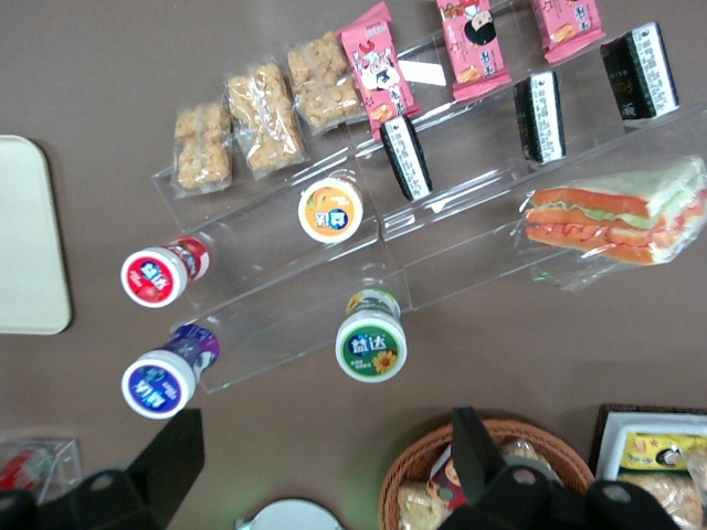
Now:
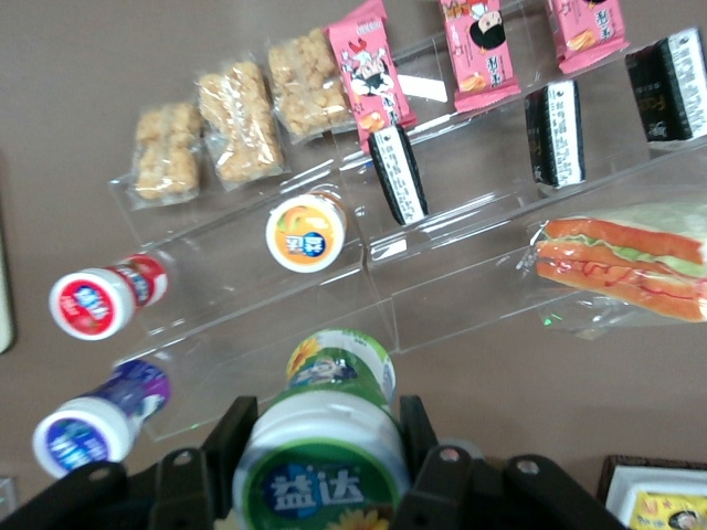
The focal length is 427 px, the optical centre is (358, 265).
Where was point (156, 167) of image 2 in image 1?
[194, 160]
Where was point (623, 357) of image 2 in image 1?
[613, 315]
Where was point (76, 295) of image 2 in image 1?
[142, 269]
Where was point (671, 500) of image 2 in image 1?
[657, 439]
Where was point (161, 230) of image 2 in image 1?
[199, 216]
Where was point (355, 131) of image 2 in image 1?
[366, 122]
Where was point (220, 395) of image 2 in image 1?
[254, 362]
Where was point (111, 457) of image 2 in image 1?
[181, 396]
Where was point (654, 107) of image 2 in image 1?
[624, 90]
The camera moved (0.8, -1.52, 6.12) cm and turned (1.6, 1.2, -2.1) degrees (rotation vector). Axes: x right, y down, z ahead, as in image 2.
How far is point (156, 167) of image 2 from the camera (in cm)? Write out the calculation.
In image 1: (194, 160)
Lens distortion: small
With the camera's turn undone = (194, 160) rotated by (-1.6, -1.2, 2.1) degrees = (189, 166)
Parallax in x = 189 - 156 = 33 px
Pixels from centre = 189 - 358 = -169 px
Depth = (focal length * move right - pixels from centre * move ahead) / parallax = (427 * 0.8 - (-169) * 6.12) / 33 = (341.6 - (-1034.28)) / 33 = 1375.88 / 33 = 41.7 cm
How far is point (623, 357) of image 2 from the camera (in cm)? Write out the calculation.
In image 1: (613, 315)
Lens distortion: small
With the camera's turn undone = (613, 315) rotated by (-1.6, -1.2, 2.1) degrees = (600, 336)
Parallax in x = 600 - 623 = -23 px
Pixels from centre = 600 - 358 = 242 px
Depth = (focal length * move right - pixels from centre * move ahead) / parallax = (427 * 0.8 - 242 * 6.12) / (-23) = (341.6 - 1481.04) / (-23) = -1139.44 / (-23) = 49.5 cm
